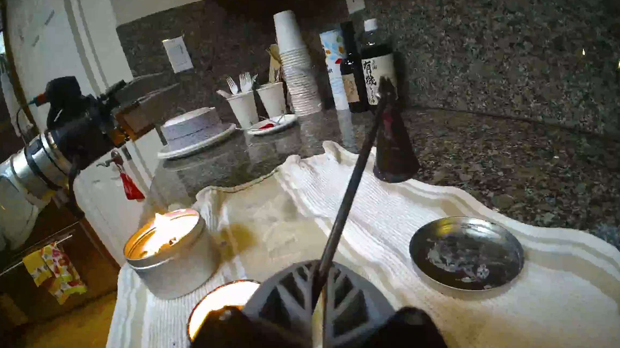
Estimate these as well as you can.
- What would you say the width of the metal dish at pixel (x=467, y=254) is? Use cm. A rough figure will do. Use a full sentence.
- The real width of the metal dish at pixel (x=467, y=254) is roughly 8 centimetres.
- Give me the depth of the metal dish at pixel (x=467, y=254). Use cm. A rough figure will do. Use a full sentence.
- From where the picture was taken, the metal dish at pixel (x=467, y=254) is about 19 centimetres away.
